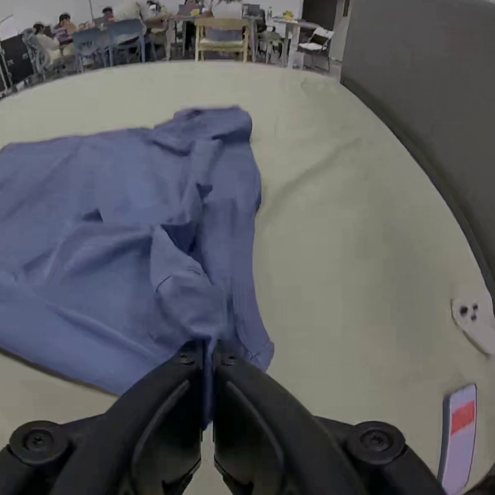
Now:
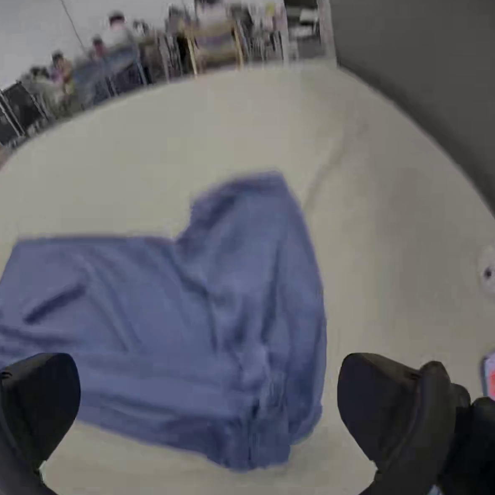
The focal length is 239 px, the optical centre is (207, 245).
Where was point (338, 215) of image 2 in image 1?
[318, 223]
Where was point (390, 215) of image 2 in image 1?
[372, 234]
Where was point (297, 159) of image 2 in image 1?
[283, 158]
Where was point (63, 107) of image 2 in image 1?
[56, 69]
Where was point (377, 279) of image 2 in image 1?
[351, 299]
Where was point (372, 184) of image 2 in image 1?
[358, 199]
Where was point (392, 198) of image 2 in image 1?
[377, 218]
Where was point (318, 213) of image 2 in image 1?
[296, 217]
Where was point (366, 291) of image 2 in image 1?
[337, 309]
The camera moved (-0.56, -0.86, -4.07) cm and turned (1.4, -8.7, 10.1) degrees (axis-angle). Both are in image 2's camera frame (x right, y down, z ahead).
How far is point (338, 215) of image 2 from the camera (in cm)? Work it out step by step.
In image 1: (318, 223)
Lens distortion: too large to triangulate
Depth by eye: about 31.8 cm
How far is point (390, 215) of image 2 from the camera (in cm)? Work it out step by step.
In image 1: (372, 234)
Lens distortion: too large to triangulate
Depth by eye: about 29.3 cm
